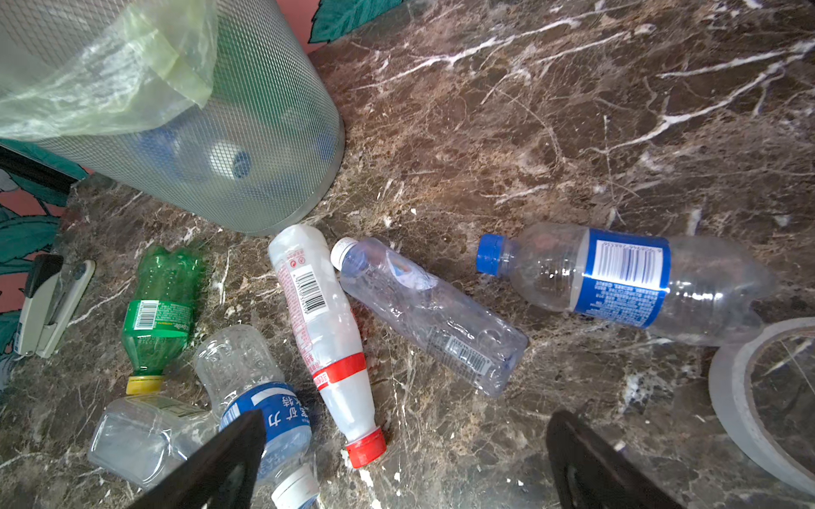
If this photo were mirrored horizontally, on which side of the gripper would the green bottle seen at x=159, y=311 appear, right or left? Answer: Right.
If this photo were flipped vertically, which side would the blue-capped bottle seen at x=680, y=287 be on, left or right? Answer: Right.
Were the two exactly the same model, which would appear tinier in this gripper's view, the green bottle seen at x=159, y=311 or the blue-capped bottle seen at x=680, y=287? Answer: The green bottle.
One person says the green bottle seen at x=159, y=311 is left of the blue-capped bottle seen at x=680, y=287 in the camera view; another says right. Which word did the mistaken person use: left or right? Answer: Right.
